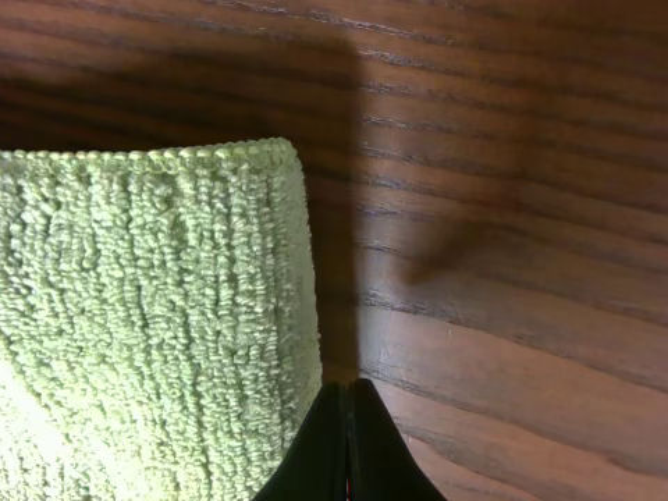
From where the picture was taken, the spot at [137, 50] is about 0.108 m away.
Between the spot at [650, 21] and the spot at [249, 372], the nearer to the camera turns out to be the spot at [650, 21].
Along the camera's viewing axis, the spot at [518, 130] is 0.095 m out.
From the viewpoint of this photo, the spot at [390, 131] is 0.101 m away.
